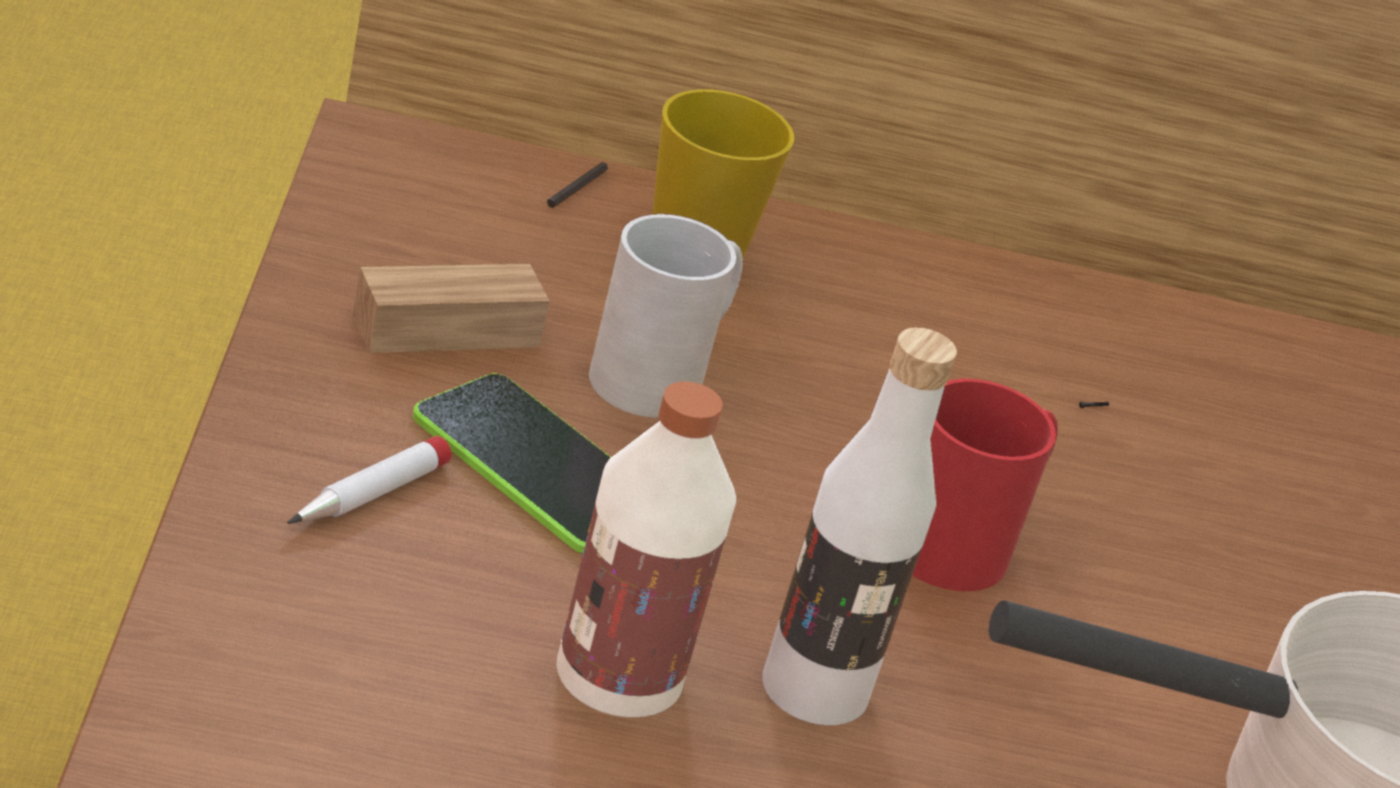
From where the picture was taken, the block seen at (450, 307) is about 1.57 m away.
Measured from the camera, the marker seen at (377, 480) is 1.45 m away.
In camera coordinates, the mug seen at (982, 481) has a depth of 1.46 m.
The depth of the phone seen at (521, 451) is 1.51 m.
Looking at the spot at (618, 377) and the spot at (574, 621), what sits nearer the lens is the spot at (574, 621).
